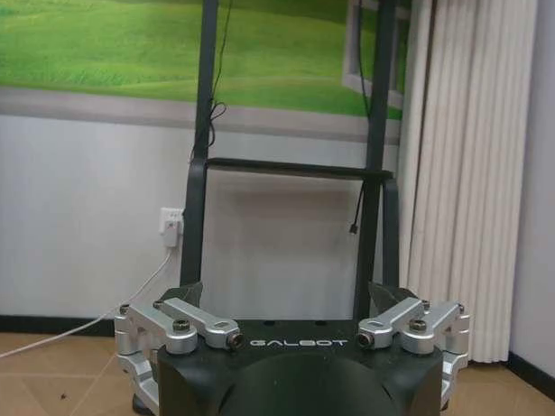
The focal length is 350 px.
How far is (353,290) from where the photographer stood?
3.950 ft

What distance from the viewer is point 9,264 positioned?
3.506ft

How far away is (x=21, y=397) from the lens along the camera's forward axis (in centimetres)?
78.9

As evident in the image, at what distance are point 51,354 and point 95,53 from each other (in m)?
0.895

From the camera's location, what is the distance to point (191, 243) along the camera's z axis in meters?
0.849

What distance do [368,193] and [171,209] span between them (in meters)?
0.615

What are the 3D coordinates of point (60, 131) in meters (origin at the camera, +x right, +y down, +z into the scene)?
(-0.667, -0.235, 1.058)

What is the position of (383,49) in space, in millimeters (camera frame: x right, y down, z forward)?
(307, -463, 1032)

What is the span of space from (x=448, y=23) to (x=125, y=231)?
1.147 metres

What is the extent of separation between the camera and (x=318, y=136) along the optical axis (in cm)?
114.6

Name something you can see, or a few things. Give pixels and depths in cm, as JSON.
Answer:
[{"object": "wall socket", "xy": [173, 217], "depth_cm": 110.6}, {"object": "black stand", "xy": [291, 170], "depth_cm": 85.6}]

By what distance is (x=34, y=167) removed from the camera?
1057 millimetres

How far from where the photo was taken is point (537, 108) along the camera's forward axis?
1.062 meters

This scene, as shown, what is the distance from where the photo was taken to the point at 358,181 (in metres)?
1.176

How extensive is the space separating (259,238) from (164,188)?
34.2 cm
